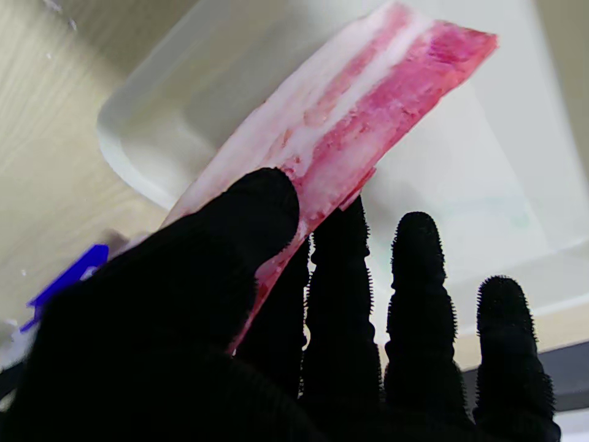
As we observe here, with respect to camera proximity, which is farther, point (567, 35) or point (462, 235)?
point (462, 235)

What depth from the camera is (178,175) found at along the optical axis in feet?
0.68

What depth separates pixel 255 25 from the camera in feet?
0.52

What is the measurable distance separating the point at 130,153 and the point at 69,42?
65 mm

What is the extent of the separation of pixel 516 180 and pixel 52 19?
0.901 feet

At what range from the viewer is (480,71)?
0.16 meters

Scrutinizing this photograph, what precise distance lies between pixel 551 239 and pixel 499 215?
56 mm

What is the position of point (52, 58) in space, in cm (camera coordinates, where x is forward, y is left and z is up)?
(18.0, 12.5, 8.4)

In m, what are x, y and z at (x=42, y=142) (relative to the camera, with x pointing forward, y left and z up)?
(0.220, 0.158, 0.049)

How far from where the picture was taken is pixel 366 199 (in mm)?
234

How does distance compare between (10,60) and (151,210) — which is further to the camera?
(151,210)

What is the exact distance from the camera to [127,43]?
170 mm

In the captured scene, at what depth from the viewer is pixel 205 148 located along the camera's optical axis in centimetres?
21.0

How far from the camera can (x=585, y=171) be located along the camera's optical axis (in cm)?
20.0

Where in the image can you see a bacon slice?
(344, 116)

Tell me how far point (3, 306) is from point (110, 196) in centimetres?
27.0

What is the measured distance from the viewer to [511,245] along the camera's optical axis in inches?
10.09
